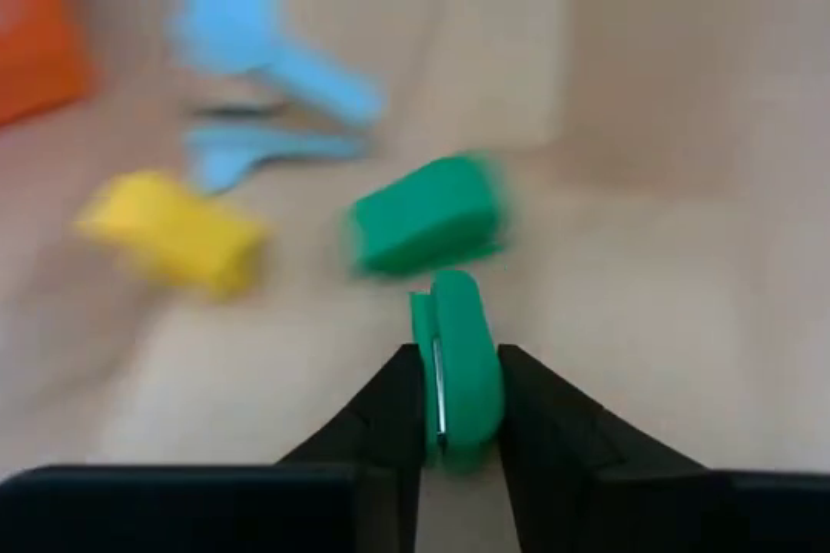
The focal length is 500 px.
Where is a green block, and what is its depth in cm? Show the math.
Position in the image: (428, 223)
Edges: (351, 233), (502, 198)
Span in pixels = √((502 − 351)² + (233 − 198)²) = 155 px
Physical span ≈ 3.2 cm
Depth = focal length × physical span ÷ span in pixels = 500 × 3.2 ÷ 155 = 10.3 cm
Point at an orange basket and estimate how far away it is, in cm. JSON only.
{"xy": [0, 60], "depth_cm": 15.3}
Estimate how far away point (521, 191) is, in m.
0.123
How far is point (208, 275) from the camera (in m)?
0.106
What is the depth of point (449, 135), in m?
0.133
